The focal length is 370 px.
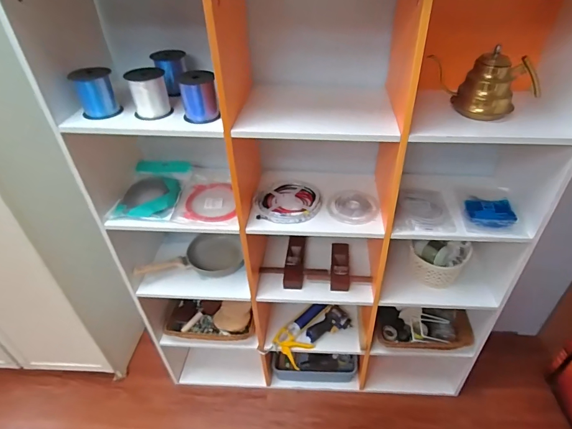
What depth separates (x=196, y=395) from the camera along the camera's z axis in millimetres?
1672

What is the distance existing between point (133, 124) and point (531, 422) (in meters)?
1.80

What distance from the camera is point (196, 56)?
3.397 feet

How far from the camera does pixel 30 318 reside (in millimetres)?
1628

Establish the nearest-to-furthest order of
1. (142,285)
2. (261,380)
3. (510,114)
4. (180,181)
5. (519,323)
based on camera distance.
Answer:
(510,114)
(180,181)
(142,285)
(261,380)
(519,323)

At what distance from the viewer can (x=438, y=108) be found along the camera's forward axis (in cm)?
89.1

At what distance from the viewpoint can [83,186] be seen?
39.60 inches

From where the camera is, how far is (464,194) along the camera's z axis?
3.443 ft

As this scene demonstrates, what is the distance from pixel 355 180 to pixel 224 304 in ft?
2.42

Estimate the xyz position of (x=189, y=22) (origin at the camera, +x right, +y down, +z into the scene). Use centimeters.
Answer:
(-25.1, -51.2, 97.9)

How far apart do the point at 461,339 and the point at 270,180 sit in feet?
3.08

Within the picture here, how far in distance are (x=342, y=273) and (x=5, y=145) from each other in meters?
1.25

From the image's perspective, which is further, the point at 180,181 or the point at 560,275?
the point at 560,275

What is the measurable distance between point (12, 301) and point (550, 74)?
1990mm

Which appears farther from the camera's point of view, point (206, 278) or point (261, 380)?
point (261, 380)

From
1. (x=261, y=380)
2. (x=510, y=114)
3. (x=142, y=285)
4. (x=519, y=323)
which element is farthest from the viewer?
(x=519, y=323)

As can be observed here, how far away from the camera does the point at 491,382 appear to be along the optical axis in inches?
60.08

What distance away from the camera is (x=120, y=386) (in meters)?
1.71

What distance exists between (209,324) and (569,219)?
165.3 centimetres

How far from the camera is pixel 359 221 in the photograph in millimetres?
1036

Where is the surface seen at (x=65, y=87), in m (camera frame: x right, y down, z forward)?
(-0.504, -0.296, 0.882)

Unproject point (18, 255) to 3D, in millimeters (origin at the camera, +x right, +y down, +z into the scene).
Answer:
(-973, 148, 1445)

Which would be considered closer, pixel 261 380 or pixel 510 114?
pixel 510 114
